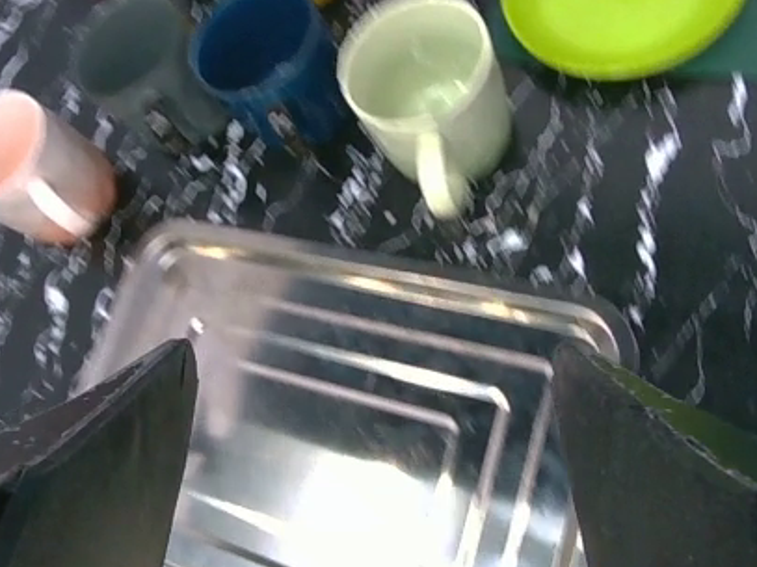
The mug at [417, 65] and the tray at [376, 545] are 0.28 metres apart.
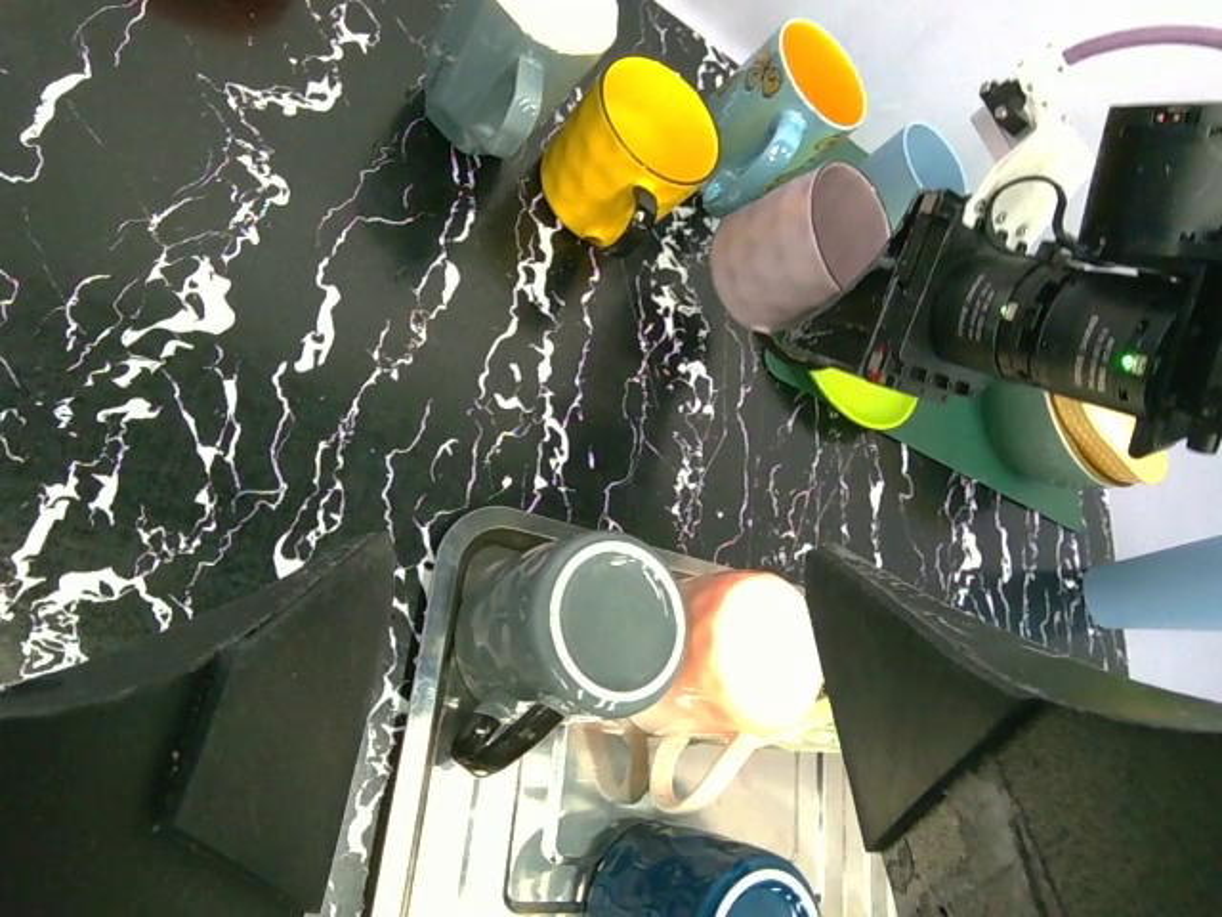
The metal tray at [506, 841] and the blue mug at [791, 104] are 0.47 metres apart.
